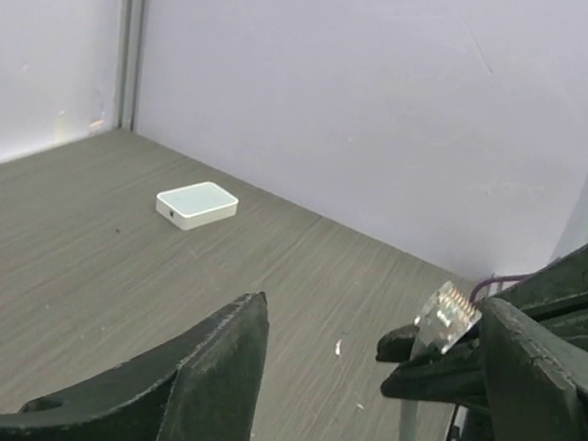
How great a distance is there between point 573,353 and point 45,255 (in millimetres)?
674

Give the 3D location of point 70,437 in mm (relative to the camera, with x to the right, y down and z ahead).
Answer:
(-22, 22, 57)

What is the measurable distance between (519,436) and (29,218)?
29.06 inches

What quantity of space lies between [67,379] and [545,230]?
66.1cm

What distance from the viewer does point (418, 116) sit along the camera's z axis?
0.813 m

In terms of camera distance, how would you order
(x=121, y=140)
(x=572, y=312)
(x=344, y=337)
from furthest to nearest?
(x=121, y=140)
(x=344, y=337)
(x=572, y=312)

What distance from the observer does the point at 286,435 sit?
0.513 meters

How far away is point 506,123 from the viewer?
75.7cm

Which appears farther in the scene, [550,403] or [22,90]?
[22,90]

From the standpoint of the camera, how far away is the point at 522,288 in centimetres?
15.4

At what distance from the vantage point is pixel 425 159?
2.720 feet

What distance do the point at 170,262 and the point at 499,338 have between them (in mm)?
632

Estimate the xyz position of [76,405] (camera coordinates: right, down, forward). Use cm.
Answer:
(-2.8, 2.5, 7.5)

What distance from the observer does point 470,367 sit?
14.9 cm

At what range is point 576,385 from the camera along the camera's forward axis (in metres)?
0.074

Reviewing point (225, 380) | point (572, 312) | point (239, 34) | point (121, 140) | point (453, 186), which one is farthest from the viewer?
point (121, 140)

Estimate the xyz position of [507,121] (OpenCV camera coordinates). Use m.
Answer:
(0.314, -0.147, 0.755)

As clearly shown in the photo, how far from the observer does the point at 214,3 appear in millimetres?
903

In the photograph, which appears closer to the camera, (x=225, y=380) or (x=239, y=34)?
(x=225, y=380)

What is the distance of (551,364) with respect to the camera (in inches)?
3.34

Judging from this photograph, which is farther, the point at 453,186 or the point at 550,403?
the point at 453,186

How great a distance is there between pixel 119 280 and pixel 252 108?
399mm

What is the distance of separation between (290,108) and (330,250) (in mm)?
252
